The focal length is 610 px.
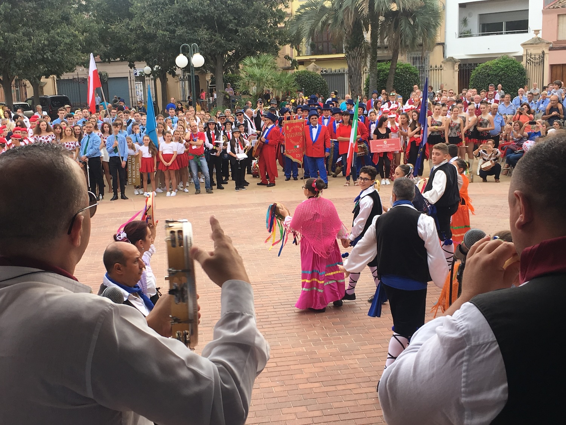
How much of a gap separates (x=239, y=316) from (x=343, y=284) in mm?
6014

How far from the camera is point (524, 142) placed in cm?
1647

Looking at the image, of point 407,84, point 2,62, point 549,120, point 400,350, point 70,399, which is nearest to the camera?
point 70,399

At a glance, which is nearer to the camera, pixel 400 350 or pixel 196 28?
pixel 400 350

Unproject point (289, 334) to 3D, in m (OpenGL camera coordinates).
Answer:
(0.08, -1.40, -7.00)

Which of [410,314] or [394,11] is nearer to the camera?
[410,314]

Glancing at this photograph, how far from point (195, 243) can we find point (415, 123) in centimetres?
868

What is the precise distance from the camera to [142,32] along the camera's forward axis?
34.6m

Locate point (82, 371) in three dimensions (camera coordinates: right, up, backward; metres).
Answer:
(-0.51, -0.40, -1.55)

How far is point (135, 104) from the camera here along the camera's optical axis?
4503 centimetres

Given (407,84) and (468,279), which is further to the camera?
(407,84)

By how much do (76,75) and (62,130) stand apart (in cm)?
3473

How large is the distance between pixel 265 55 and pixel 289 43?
21.3ft

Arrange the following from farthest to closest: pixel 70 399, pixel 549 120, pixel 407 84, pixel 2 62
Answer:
pixel 407 84 > pixel 2 62 > pixel 549 120 > pixel 70 399

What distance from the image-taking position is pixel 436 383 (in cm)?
171

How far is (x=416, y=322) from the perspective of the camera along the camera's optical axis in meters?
5.58

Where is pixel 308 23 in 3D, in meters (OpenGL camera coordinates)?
(1.35, 9.88, -31.75)

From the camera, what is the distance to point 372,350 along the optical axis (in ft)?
21.3

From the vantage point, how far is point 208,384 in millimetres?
1617

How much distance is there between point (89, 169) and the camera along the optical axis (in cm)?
1494

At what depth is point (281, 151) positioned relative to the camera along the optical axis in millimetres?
18672

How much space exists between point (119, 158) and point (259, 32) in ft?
67.1

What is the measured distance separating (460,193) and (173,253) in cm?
810
